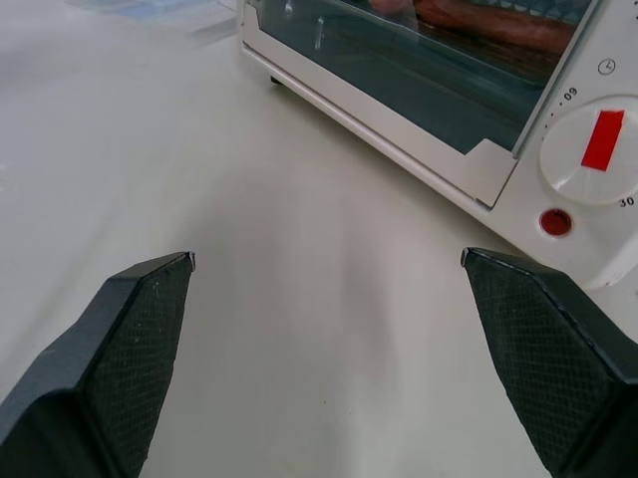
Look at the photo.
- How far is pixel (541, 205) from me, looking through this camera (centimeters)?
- about 17.9 centimeters
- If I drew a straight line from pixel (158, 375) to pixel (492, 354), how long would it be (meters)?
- about 0.072 meters
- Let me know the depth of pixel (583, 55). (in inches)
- about 6.0 inches
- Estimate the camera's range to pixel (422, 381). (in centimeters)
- about 16.4 centimeters
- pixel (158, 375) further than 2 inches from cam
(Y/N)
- Y
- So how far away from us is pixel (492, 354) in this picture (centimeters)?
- about 8.9 centimeters
